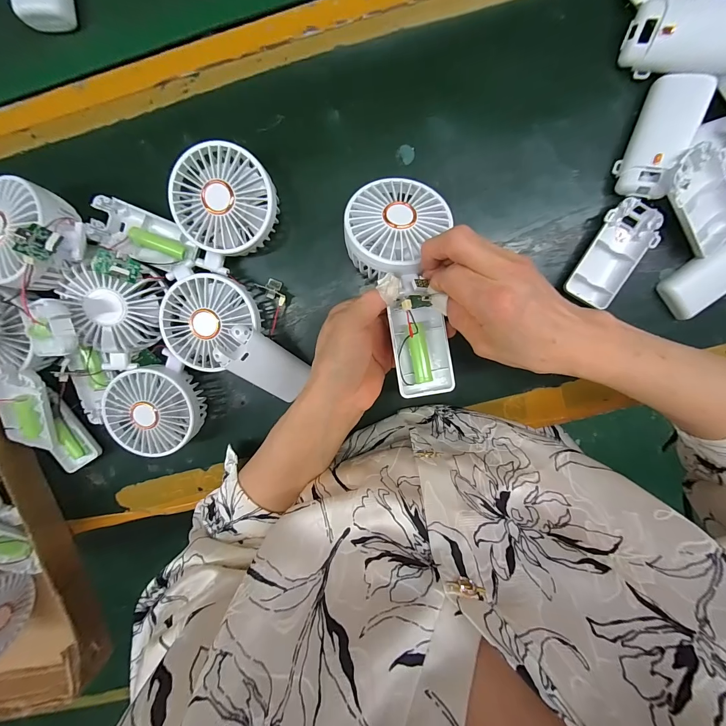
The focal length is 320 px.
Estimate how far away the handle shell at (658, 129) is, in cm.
27.5
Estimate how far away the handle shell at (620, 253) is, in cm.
30.4
